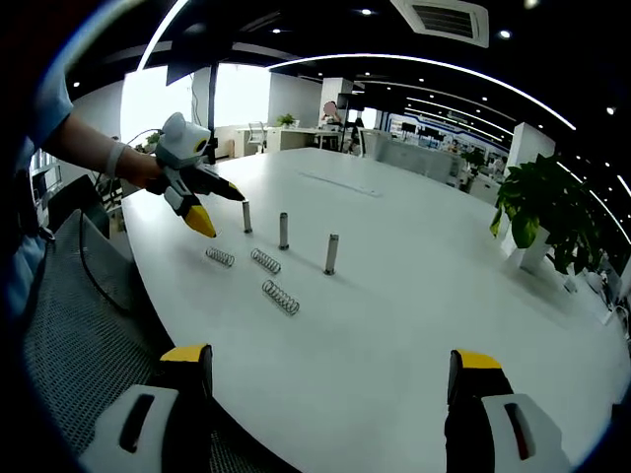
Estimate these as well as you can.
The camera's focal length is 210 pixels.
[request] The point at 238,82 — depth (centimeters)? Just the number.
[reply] 325.0
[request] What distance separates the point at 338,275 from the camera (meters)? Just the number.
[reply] 0.288
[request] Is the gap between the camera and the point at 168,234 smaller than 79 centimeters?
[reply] Yes.
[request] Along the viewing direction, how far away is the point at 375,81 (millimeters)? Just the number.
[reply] 4090
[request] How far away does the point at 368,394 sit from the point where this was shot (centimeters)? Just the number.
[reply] 15.5
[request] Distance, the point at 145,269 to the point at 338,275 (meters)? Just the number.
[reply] 0.309
